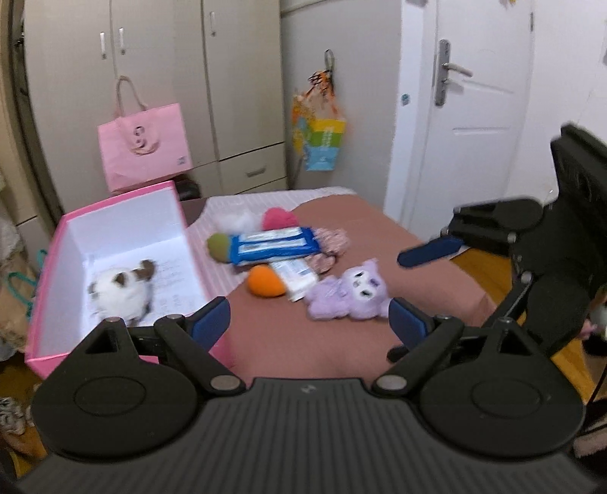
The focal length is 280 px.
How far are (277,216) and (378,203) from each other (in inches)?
21.49

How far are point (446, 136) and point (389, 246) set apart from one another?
0.641 metres

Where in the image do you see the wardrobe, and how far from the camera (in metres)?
(159, 76), 0.818 metres

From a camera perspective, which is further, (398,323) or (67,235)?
(67,235)

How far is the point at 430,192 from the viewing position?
38.60 inches

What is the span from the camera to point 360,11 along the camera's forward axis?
660mm

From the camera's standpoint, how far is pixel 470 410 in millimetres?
45

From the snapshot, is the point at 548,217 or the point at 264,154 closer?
the point at 548,217

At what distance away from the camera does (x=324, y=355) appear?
0.986ft

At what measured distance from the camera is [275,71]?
1.098m

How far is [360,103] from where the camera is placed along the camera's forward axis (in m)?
0.830

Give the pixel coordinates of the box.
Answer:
(49, 285)

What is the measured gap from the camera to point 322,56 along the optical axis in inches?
35.47

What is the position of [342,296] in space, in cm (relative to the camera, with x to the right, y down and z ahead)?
(4.3, 7.4, 33.8)

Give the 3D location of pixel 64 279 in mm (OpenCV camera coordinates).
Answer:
(-337, 61, 285)

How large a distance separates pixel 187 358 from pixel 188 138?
3.715 feet

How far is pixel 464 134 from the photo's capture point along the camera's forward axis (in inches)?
35.45

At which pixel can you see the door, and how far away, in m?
[467,114], 0.852 m

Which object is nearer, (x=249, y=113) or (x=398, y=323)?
(x=398, y=323)

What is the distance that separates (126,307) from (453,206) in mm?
1203
